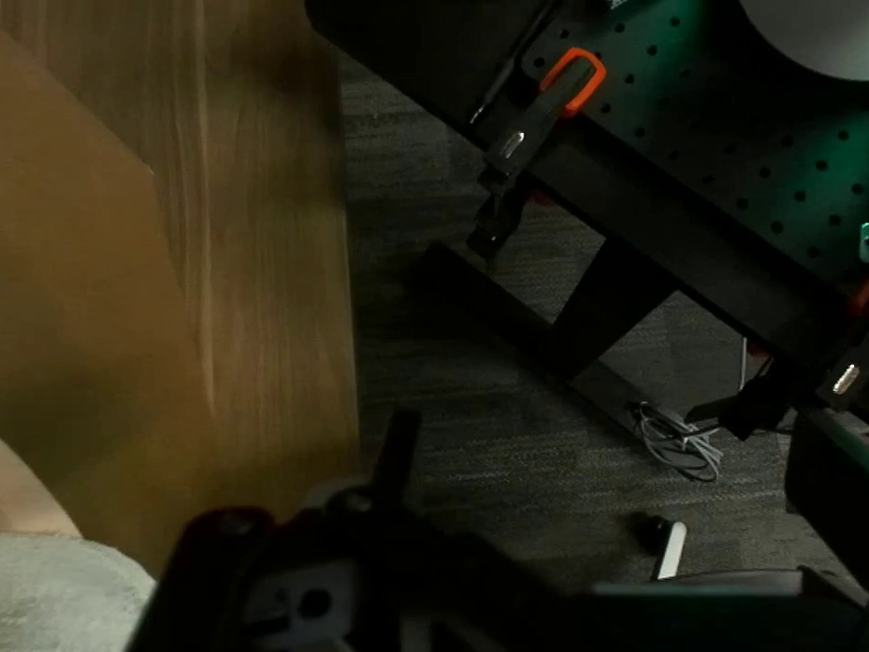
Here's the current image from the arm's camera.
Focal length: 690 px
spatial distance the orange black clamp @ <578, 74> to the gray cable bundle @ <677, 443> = 558 millimetres
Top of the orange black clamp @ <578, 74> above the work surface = 169 millimetres
